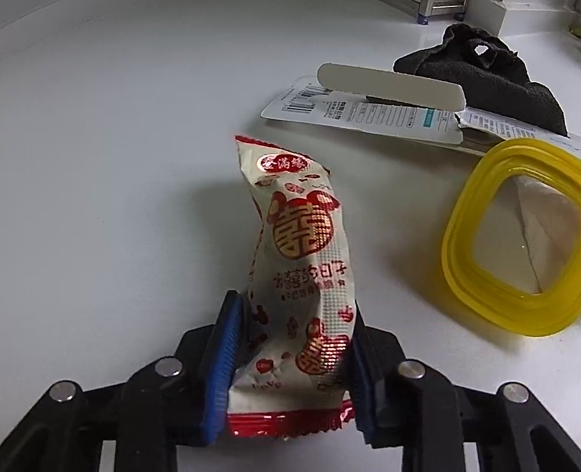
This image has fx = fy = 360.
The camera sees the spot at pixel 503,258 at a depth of 15 centimetres.
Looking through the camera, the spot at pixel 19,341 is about 12 centimetres away.
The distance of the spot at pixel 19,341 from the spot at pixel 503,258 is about 22 centimetres.
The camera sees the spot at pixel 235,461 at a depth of 10 centimetres.
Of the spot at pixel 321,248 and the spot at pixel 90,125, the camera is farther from the spot at pixel 90,125.
